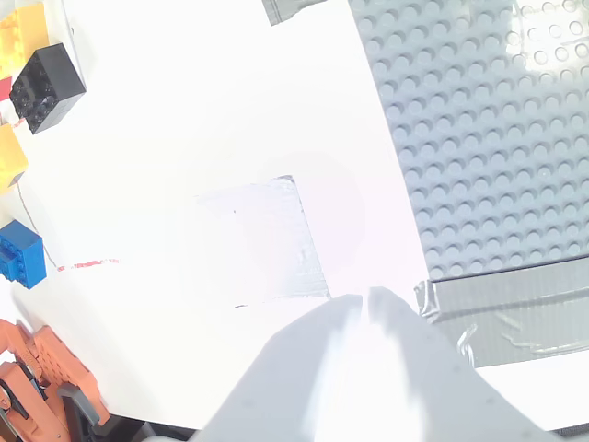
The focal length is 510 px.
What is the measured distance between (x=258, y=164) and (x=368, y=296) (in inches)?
2.80

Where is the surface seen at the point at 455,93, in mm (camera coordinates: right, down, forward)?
(45, -37, 164)

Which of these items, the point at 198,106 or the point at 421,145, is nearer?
the point at 421,145

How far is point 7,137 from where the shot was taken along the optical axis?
0.781ft

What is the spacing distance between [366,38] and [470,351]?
0.137 metres

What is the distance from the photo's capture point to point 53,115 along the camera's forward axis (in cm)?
20.7

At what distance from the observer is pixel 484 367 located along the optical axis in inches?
8.06

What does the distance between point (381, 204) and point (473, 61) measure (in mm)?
66

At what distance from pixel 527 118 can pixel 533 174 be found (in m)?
0.021

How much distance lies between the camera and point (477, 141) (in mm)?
168

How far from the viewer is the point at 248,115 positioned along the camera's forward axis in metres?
0.194

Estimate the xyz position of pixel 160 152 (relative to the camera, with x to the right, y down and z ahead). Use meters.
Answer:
(-0.072, -0.022, 0.214)

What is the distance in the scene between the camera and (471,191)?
0.176 meters

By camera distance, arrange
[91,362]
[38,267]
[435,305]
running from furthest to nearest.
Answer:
1. [91,362]
2. [38,267]
3. [435,305]

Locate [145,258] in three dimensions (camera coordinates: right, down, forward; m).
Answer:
(-0.090, 0.029, 0.243)

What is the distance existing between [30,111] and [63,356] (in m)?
0.193

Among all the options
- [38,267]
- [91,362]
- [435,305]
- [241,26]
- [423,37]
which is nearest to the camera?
[423,37]

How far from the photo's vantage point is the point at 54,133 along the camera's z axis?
0.760 ft

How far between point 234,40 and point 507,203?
12.0cm

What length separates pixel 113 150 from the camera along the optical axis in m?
0.223

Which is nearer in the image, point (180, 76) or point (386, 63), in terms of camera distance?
point (386, 63)

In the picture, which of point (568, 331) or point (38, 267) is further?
point (38, 267)

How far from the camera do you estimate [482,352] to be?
20.2cm
